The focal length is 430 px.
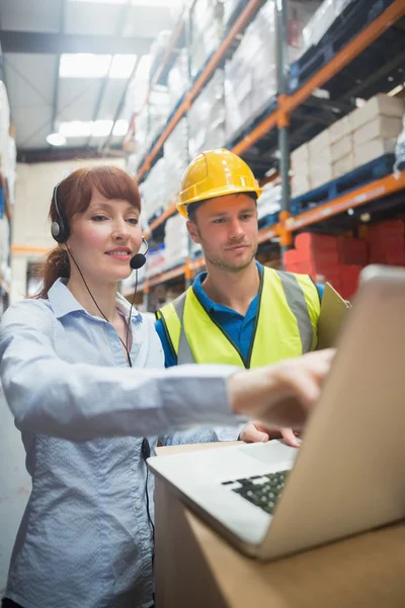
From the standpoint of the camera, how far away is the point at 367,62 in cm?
310

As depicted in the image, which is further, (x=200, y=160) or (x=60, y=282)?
(x=200, y=160)

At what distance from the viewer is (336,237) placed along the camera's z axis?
315 cm

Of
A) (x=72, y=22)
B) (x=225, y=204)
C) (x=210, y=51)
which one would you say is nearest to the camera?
(x=225, y=204)

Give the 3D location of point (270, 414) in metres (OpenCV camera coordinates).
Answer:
(0.09, 0.14, 0.56)

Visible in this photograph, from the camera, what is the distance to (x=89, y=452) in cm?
101

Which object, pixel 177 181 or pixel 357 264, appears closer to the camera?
pixel 357 264

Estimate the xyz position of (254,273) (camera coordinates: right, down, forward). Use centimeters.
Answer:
(26, -15, 215)

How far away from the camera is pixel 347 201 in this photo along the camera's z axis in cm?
263

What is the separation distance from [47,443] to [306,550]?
2.28ft

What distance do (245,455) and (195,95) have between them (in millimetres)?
4847

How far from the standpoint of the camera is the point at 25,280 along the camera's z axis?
1369 cm

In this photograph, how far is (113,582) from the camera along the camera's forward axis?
3.19 ft

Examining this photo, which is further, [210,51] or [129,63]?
[129,63]

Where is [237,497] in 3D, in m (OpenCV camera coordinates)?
(0.05, 0.28, 0.63)

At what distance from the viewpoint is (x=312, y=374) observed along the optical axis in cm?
52

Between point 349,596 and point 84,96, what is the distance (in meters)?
12.2

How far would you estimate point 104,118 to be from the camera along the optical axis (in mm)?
12125

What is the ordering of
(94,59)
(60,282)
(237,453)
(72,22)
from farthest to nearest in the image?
(94,59), (72,22), (60,282), (237,453)

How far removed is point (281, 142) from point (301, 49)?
0.70 meters

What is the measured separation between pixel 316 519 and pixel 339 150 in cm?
271

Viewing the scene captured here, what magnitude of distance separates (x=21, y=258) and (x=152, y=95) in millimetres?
8961

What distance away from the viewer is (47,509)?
3.24 feet
